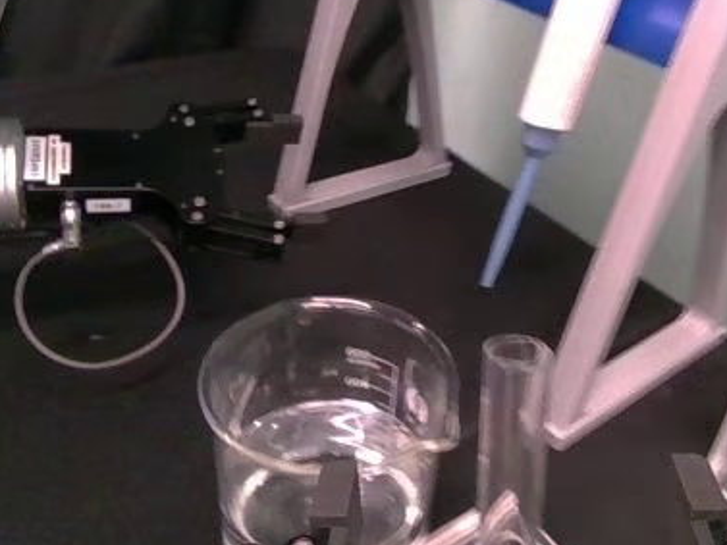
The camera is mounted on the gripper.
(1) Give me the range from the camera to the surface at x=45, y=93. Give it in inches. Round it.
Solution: 30
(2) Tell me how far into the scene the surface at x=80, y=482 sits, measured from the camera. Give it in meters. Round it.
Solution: 0.40
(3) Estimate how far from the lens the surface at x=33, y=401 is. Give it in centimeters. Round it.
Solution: 44
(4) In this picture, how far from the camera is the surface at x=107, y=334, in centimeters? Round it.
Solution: 48
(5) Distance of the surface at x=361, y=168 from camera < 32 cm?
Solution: no
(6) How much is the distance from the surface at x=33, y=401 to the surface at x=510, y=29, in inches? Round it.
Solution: 30
